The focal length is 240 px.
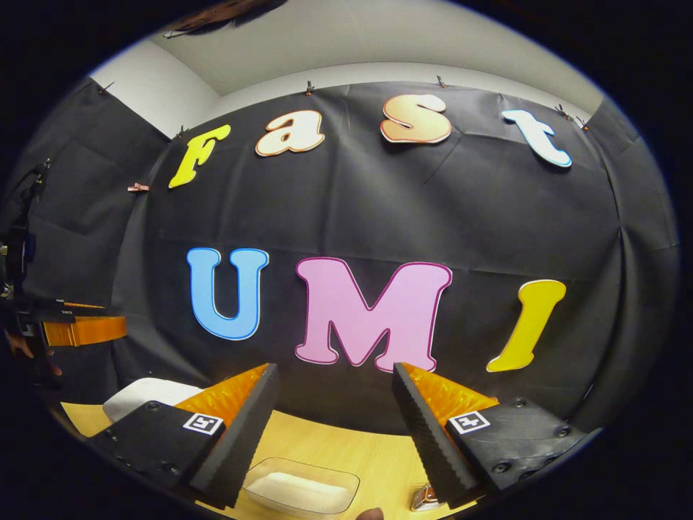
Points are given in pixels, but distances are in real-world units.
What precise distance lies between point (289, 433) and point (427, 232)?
2.540 feet

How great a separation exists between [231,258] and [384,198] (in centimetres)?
43.4

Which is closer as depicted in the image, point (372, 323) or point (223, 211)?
point (372, 323)

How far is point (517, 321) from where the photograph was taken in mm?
430

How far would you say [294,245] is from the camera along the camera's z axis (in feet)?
1.794

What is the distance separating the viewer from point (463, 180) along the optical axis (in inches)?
18.91

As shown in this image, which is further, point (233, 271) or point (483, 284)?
point (233, 271)

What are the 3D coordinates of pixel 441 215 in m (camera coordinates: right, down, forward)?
(0.215, -0.114, 0.485)

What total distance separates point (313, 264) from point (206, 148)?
2.013 feet

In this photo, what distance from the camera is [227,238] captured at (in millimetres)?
576

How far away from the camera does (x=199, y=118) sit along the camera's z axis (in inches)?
27.55

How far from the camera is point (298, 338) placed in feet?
1.775

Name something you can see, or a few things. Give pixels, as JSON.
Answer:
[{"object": "rice tray", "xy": [300, 491]}]

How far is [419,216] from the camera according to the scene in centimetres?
49.5

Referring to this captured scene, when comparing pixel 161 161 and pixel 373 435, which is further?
pixel 161 161

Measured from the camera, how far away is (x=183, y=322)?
618mm

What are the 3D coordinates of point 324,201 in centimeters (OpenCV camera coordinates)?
(-5.2, -16.0, 54.4)

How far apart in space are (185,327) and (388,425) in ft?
2.463
